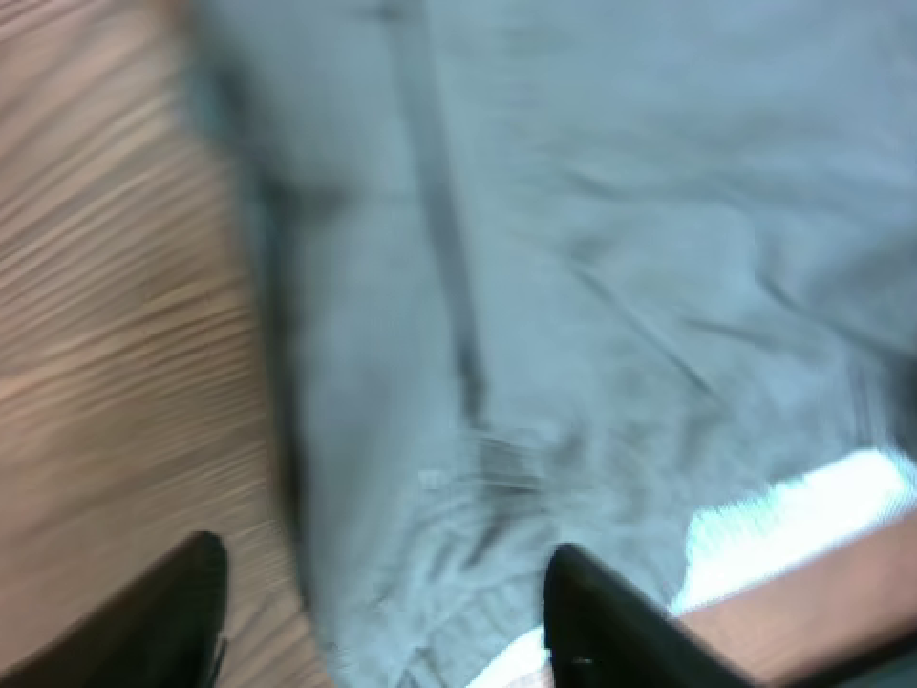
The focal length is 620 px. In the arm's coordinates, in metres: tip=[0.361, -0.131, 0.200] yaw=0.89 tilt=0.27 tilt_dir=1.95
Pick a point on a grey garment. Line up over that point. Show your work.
Grey garment: at (619, 209)
Spot straight below the gripper: (330, 320)
Error right in the image: about 0.141 m
Error up in the image: about 0.053 m
Image right, in the arm's axes = (cos(yaw), sin(yaw)) = (cos(0.89), sin(0.89)) = (0.629, 0.777)
Image up, in the arm's axes = (-sin(yaw), cos(yaw)) = (-0.777, 0.629)
Move = error right * image right + error up * image up = 0.141 * (0.629, 0.777) + 0.053 * (-0.777, 0.629) = (0.048, 0.143) m
Goal = tip + move = (0.361, -0.131) + (0.048, 0.143) = (0.409, 0.012) m
Distance to move = sqrt(0.048^2 + 0.143^2) = 0.151 m
Lined up before the move (within 0.02 m)? 0.151 >= 0.02, so no
